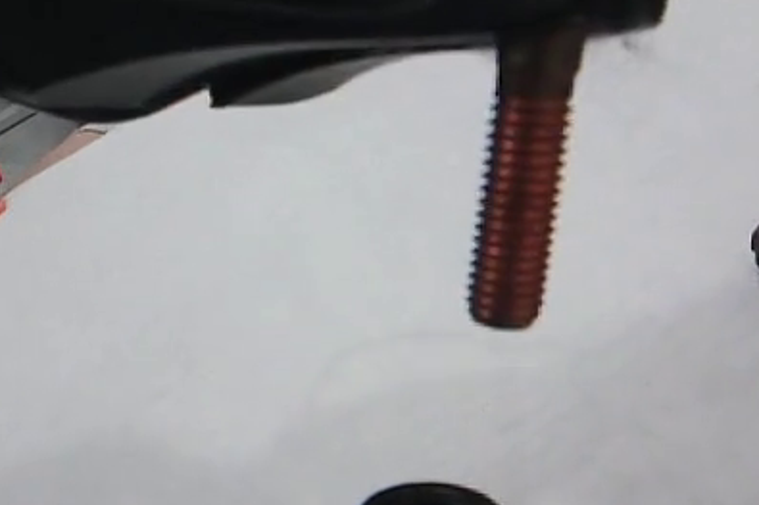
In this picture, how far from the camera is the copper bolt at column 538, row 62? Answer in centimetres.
Roughly 9.6 cm.
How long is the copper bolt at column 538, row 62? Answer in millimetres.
Roughly 32 mm.
